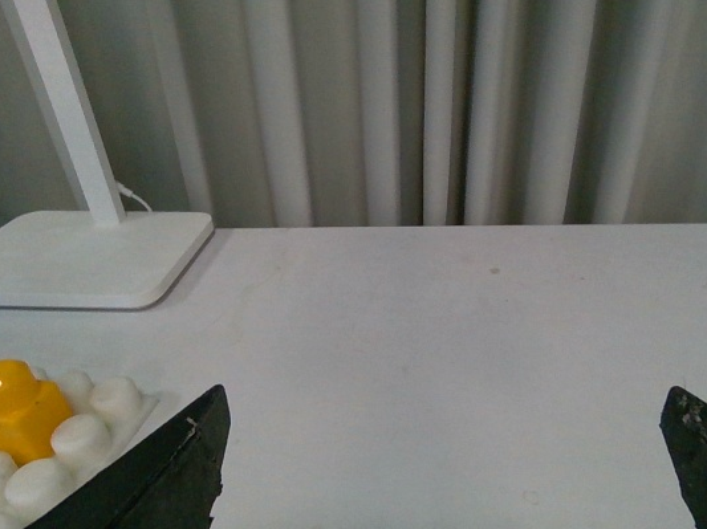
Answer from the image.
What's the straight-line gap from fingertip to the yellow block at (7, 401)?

0.276 meters

